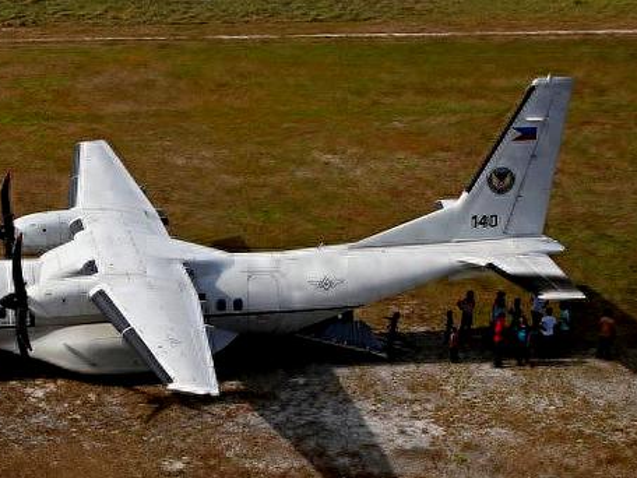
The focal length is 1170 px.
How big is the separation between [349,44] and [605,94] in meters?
13.0

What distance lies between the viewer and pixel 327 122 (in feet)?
151

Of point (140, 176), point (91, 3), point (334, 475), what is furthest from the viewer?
point (91, 3)

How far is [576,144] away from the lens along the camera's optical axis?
44431mm

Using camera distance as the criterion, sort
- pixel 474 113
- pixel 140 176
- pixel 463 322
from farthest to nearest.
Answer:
1. pixel 474 113
2. pixel 140 176
3. pixel 463 322

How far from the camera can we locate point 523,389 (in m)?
28.2

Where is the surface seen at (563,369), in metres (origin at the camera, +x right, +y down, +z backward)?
(5.88, 3.14, -29.21)

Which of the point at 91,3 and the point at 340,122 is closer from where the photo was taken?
the point at 340,122

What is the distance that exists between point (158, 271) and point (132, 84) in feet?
82.2

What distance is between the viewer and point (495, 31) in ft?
199

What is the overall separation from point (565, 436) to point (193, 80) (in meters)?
28.7

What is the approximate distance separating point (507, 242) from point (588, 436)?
215 inches

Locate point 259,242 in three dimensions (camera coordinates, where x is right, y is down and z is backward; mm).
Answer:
(-1805, 101, -35291)

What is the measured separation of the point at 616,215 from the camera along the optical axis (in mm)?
38315

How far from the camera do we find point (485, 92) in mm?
50283

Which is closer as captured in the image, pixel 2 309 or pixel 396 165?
pixel 2 309

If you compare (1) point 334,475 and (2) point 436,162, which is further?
(2) point 436,162

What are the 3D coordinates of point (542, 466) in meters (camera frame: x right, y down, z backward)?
(4.66, 4.75, -25.38)

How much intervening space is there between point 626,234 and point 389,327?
10.8 m

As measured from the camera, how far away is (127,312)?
24.2 metres

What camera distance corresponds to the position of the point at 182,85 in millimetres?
49798

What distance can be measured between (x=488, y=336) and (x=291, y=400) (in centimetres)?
582

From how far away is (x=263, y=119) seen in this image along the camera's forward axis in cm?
4605
